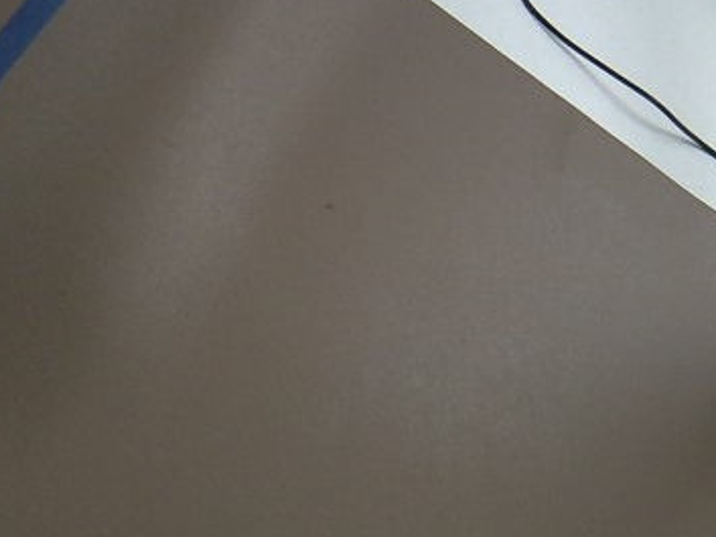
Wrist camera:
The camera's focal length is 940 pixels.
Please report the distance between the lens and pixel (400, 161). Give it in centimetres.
37.4 centimetres
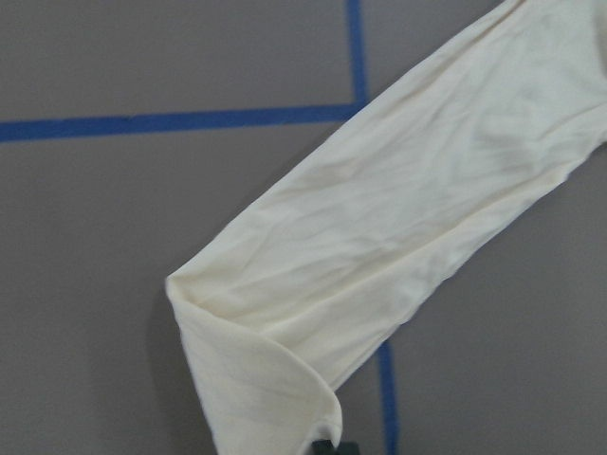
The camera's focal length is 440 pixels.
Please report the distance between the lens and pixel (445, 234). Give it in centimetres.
29.7 centimetres
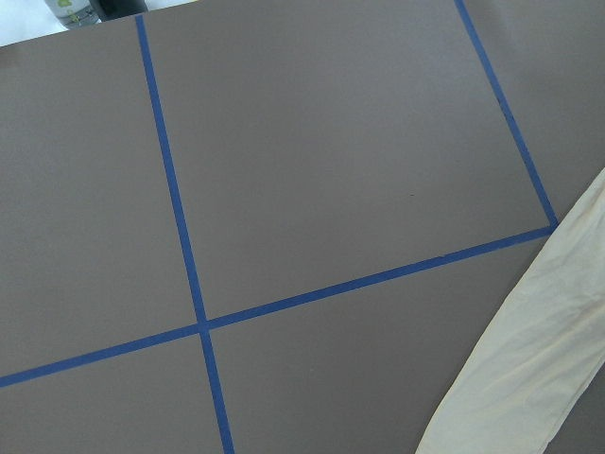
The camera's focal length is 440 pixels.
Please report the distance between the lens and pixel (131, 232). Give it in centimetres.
48.9 centimetres
